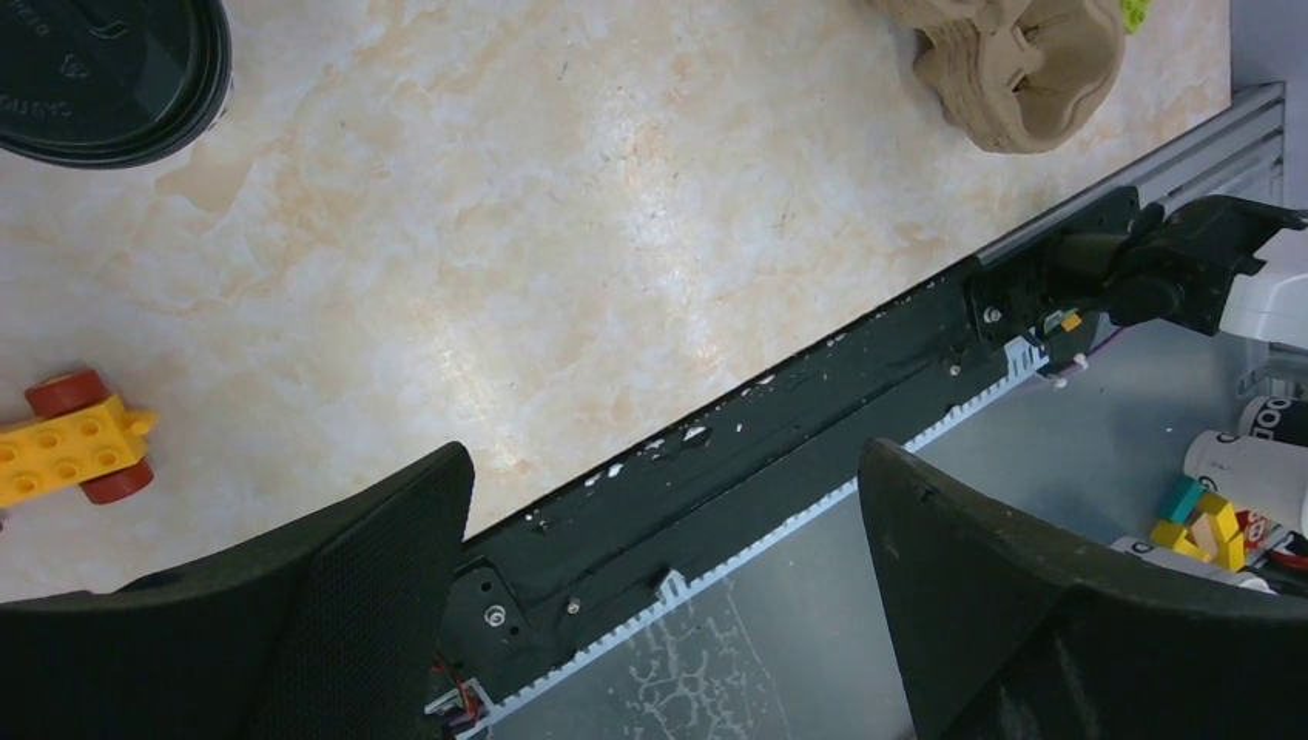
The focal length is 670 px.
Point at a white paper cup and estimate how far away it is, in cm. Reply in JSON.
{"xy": [1251, 469], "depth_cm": 66.2}
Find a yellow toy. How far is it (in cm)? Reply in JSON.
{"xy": [70, 447], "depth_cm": 30.2}
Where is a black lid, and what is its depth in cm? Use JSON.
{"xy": [116, 65], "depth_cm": 20.8}
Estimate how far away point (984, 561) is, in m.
0.09
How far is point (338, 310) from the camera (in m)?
0.36
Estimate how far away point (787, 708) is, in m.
0.56
